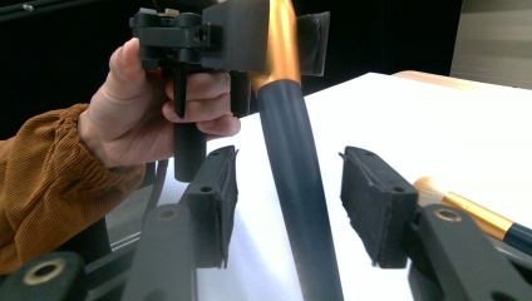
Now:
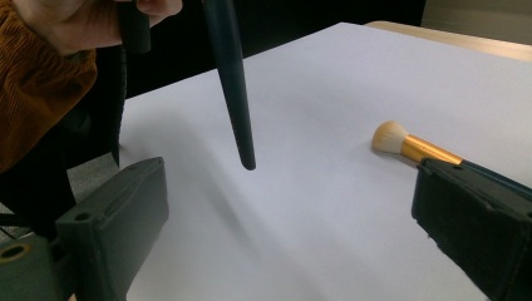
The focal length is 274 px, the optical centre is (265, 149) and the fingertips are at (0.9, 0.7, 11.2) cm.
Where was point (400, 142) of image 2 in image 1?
[440, 199]
